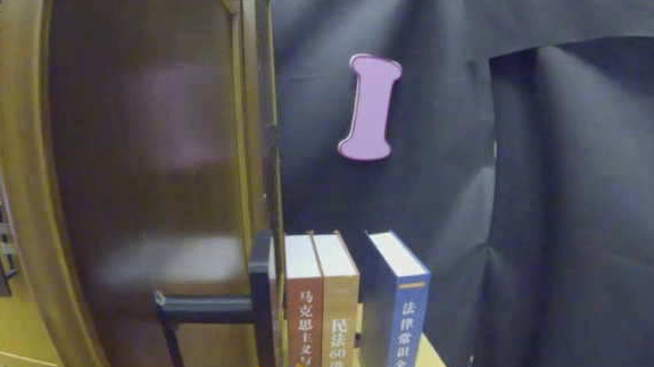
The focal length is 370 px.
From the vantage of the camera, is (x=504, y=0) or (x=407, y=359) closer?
(x=407, y=359)

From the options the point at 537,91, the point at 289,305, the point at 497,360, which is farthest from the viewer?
the point at 497,360

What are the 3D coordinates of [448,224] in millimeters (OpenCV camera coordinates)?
(359, 126, 1015)

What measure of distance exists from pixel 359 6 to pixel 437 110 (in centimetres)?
38.6

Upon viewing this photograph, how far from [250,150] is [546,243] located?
0.710m

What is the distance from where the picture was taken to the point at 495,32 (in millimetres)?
787

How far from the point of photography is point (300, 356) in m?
0.400

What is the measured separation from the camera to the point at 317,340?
0.397 meters

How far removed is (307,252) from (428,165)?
0.633m

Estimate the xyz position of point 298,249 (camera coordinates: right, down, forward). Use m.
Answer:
(-0.037, 0.100, 0.474)

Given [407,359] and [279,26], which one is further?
[279,26]

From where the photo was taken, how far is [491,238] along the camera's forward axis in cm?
95.8

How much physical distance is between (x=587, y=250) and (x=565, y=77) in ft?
1.262

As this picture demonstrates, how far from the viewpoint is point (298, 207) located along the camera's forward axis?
3.057 feet

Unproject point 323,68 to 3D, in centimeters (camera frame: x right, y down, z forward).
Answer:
(-0.1, -33.1, 87.8)

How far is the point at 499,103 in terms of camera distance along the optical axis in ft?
2.945

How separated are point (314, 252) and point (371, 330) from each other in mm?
163

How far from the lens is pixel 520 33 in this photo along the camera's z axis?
691 millimetres

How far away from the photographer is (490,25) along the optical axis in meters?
0.801

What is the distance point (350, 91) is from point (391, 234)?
51.6 cm

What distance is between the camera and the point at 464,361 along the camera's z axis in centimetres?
102.4

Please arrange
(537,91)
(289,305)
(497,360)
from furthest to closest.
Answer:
1. (497,360)
2. (537,91)
3. (289,305)

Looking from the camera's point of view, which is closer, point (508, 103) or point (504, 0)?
point (504, 0)
